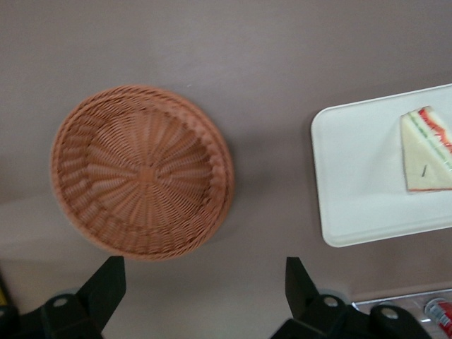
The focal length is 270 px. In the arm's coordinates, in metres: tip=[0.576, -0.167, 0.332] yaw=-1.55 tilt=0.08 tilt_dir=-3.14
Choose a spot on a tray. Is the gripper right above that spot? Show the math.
Tray: at (353, 176)
Going straight down, the gripper lands at: (219, 163)
Offset right in the image ≈ 0.241 m
Offset up in the image ≈ -0.037 m
Image right, in the arm's axes = (cos(yaw), sin(yaw)) = (cos(-1.55), sin(-1.55)) = (0.021, -1.000)
Image up, in the arm's axes = (-sin(yaw), cos(yaw)) = (1.000, 0.021)
Move = offset right × image right + offset up × image up = 0.241 × (0.021, -1.000) + (-0.037) × (1.000, 0.021) = (-0.032, -0.242) m
New position = tip + move = (0.576, -0.167) + (-0.032, -0.242) = (0.544, -0.409) m
Distance to move = √((-0.032)² + (-0.242)²) = 0.244 m
Lined up (within 0.02 m)? 0.244 ≥ 0.02, so no
